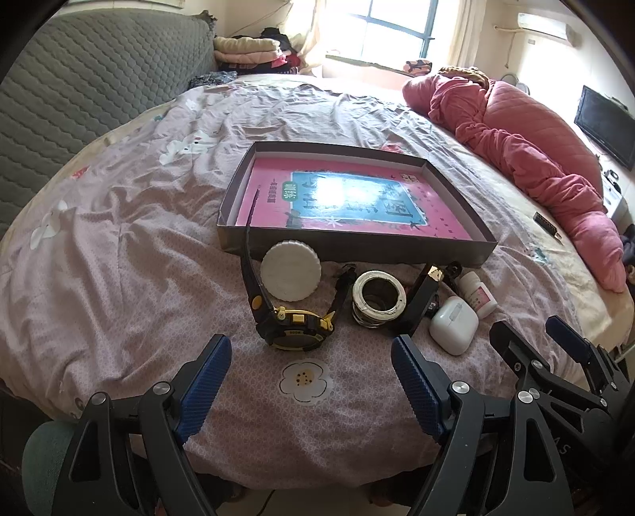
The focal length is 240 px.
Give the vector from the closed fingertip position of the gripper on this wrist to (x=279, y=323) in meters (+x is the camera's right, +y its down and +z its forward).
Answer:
(-0.020, -0.005, 0.011)

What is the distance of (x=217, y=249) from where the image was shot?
0.211 meters

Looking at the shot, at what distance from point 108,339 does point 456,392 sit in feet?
0.785

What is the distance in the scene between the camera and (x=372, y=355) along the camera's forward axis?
170 mm

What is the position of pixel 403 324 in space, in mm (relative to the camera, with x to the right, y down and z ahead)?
(71, 41, 180)

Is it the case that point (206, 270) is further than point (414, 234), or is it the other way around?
point (414, 234)

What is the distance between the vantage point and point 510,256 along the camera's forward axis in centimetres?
28.6

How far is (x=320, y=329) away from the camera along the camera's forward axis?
0.149 metres

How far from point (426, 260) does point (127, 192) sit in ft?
1.326

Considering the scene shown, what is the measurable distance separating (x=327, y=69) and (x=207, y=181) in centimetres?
284.2

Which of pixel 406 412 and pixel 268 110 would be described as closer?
pixel 406 412

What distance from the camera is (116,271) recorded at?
0.187m

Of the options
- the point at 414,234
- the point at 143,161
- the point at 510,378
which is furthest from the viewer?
the point at 143,161

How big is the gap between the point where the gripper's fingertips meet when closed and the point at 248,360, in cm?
5.9

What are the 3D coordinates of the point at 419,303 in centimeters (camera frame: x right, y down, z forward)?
(8.8, 2.6, 18.8)

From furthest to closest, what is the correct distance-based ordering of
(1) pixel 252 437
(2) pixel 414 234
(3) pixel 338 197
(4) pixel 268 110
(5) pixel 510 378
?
(4) pixel 268 110 > (3) pixel 338 197 > (2) pixel 414 234 > (5) pixel 510 378 > (1) pixel 252 437

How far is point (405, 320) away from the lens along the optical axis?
18.0 cm

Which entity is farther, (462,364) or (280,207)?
(280,207)

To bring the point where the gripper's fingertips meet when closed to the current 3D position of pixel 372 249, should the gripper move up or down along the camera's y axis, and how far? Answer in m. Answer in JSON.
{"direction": "up", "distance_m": 0.056}

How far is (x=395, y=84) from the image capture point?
215.8cm

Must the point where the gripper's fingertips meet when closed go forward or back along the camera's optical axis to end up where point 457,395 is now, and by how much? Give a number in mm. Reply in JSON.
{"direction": "back", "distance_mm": 66}

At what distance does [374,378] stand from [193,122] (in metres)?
0.612

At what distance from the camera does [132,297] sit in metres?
0.176

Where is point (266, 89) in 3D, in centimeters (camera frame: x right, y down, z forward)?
(-18.0, -69.4, 73.1)

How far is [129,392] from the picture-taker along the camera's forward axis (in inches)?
5.05

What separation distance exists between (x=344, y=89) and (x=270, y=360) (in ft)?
4.003

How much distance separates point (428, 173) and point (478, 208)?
11.3 cm
